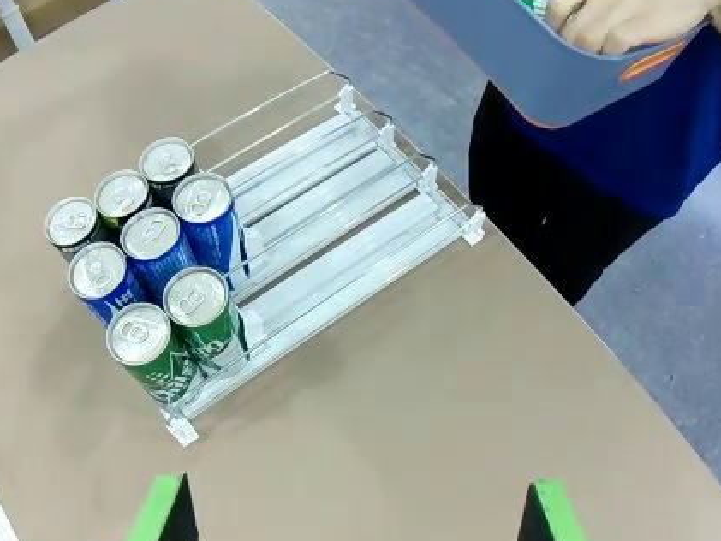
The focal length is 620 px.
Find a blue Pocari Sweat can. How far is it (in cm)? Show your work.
Location: (204, 208)
Edges: (187, 235), (235, 213)
Apparent span = √((235 - 187)² + (235 - 213)²) = 53 px
Real span ≈ 4.5 cm
Distance = focal length × real span / apparent span = 620 × 4.5 / 53 = 52.6 cm
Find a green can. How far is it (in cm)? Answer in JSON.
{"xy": [139, 339], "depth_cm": 45.2}
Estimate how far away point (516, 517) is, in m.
0.53
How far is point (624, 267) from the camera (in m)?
1.63
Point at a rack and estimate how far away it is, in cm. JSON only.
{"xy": [341, 204], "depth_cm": 66.0}
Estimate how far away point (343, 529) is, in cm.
53.0
